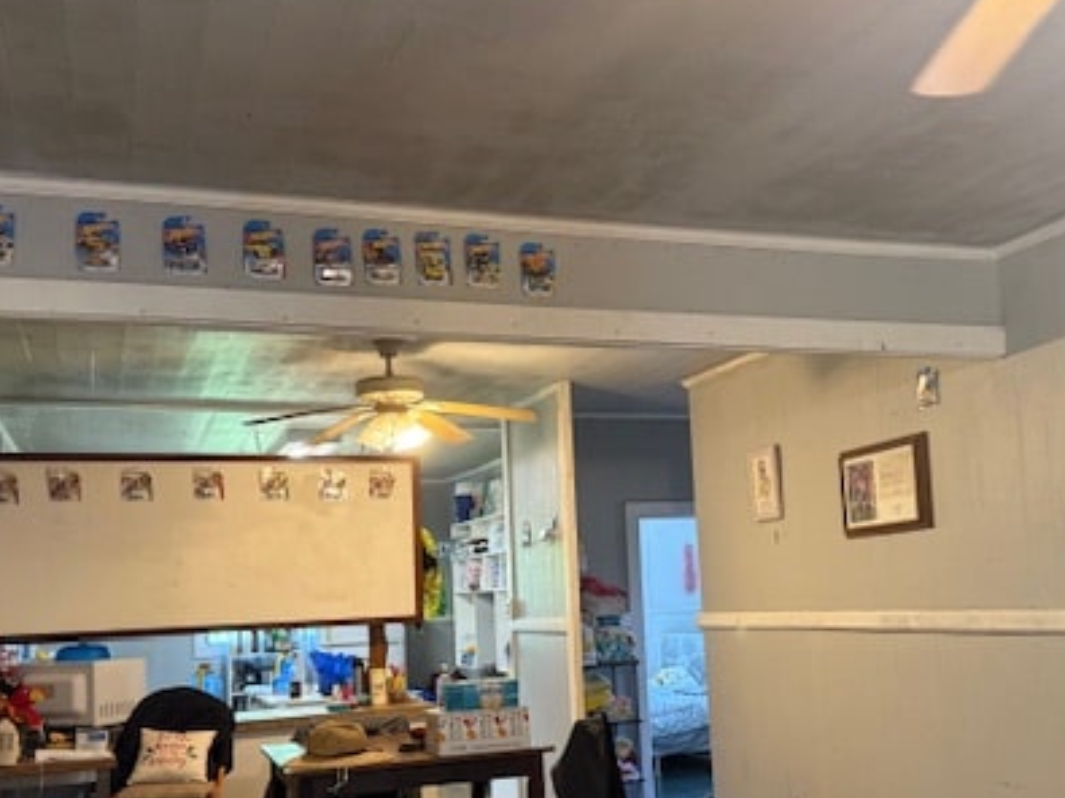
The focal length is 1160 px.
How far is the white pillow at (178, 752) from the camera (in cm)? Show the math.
Edge pixels: (128, 783), (216, 732)
Actual size ≈ 42.1 cm
Size in pixels = √((216 - 128)² + (783 - 732)²) = 102 px
Depth = focal length × actual size / size in pixels = 1160 × 42.1 / 102 = 478.8 cm
